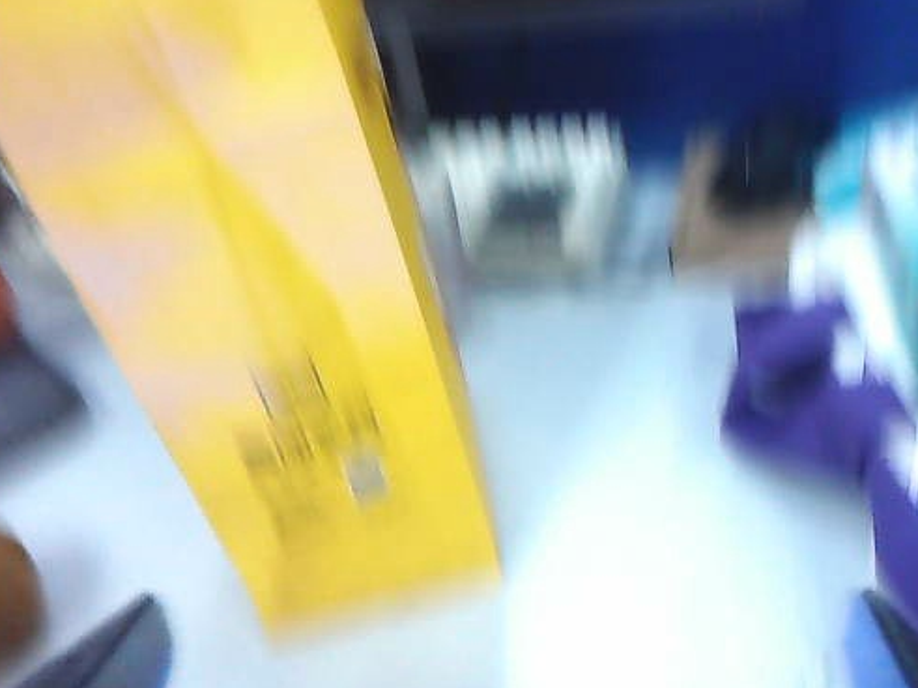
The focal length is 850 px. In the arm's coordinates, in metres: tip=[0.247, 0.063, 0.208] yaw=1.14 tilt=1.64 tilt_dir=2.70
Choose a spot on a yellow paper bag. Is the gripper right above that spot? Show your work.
Yellow paper bag: pixel (242, 242)
Spot straight below the gripper: below the image
Error right in the image ≈ -0.101 m
Error up in the image ≈ 0.162 m
Image right, in the arm's axes = (cos(yaw), sin(yaw)) = (cos(1.14), sin(1.14)) = (0.418, 0.909)
Image up, in the arm's axes = (-sin(yaw), cos(yaw)) = (-0.909, 0.418)
Move = error right × image right + error up × image up = -0.101 × (0.418, 0.909) + 0.162 × (-0.909, 0.418) = (-0.189, -0.024) m
Target = tip + move = (0.247, 0.063) + (-0.189, -0.024) = (0.058, 0.039) m
Distance to move = √((-0.189)² + (-0.024)²) = 0.191 m
Lined up (within 0.02 m)? 0.191 ≥ 0.02, so no
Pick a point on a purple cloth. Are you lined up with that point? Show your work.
Purple cloth: pixel (857, 447)
Spot straight below the gripper: below the image
Error right in the image ≈ 0.090 m
Error up in the image ≈ 0.192 m
Image right, in the arm's axes = (cos(yaw), sin(yaw)) = (cos(1.14), sin(1.14)) = (0.418, 0.909)
Image up, in the arm's axes = (-sin(yaw), cos(yaw)) = (-0.909, 0.418)
Move = error right × image right + error up × image up = 0.090 × (0.418, 0.909) + 0.192 × (-0.909, 0.418) = (-0.137, 0.162) m
Target = tip + move = (0.247, 0.063) + (-0.137, 0.162) = (0.110, 0.225) m
Distance to move = √((-0.137)² + 0.162²) = 0.212 m
Lined up (within 0.02 m)? 0.212 ≥ 0.02, so no
